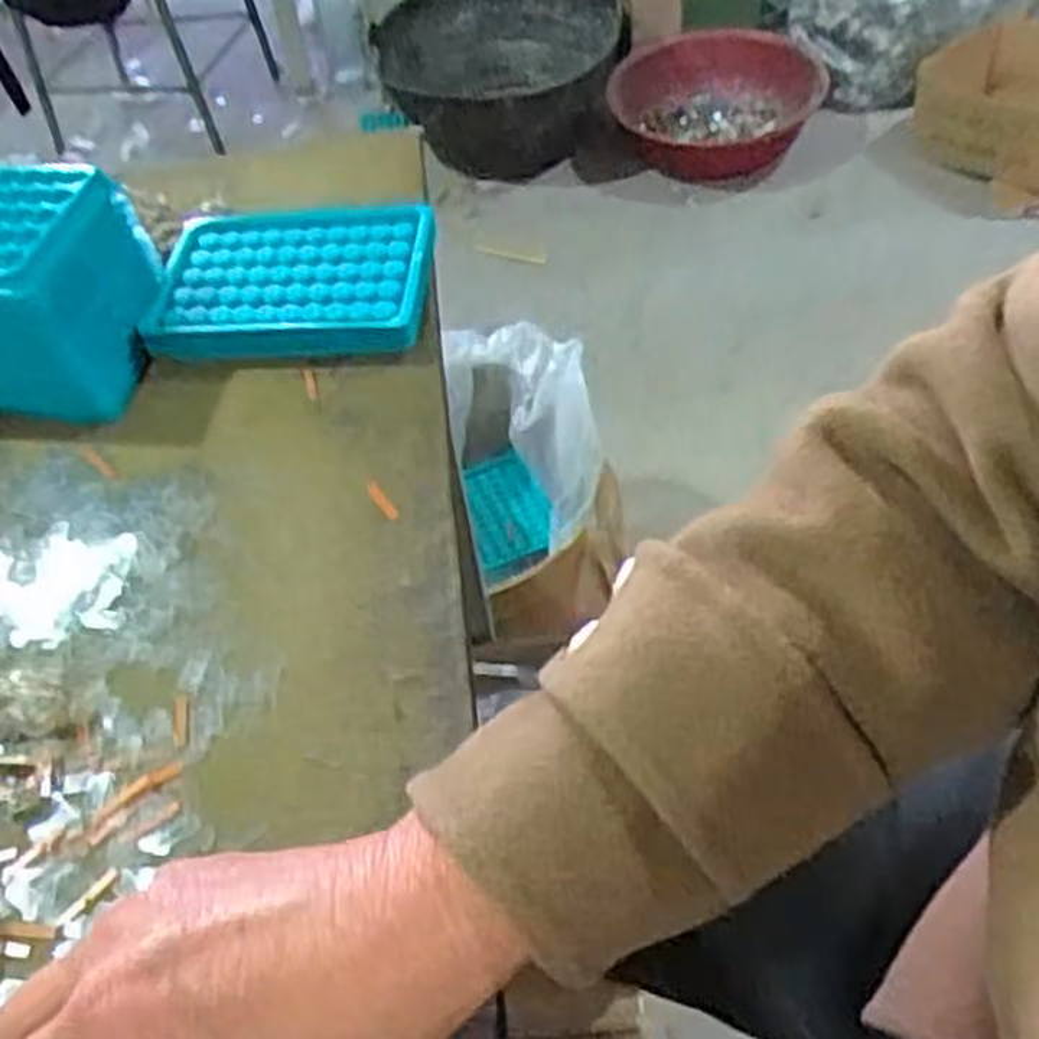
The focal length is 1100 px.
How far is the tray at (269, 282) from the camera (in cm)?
54.6
